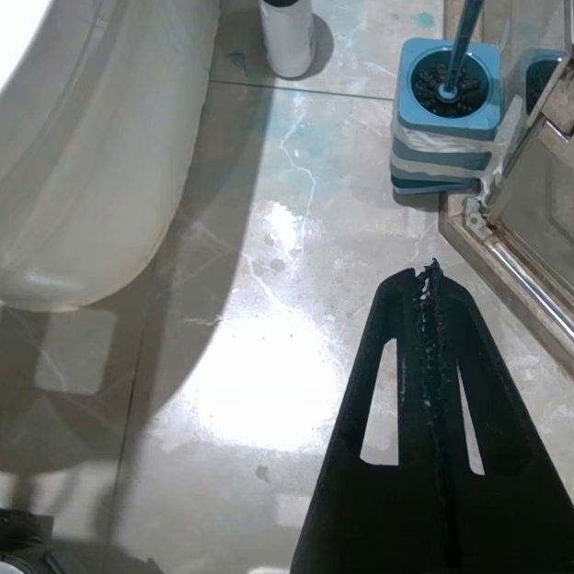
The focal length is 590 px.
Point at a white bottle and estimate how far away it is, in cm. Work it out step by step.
Location: (289, 18)
Endpoints: (264, 34), (311, 28)
Apparent size = sqrt((311 - 264)**2 + (34 - 28)**2) = 47 px
True size ~ 5.6 cm
Depth = focal length * true size / apparent size = 590 * 5.6 / 47 = 70.3 cm
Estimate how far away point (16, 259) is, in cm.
40.2
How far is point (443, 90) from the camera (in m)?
0.59
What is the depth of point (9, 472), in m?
0.63
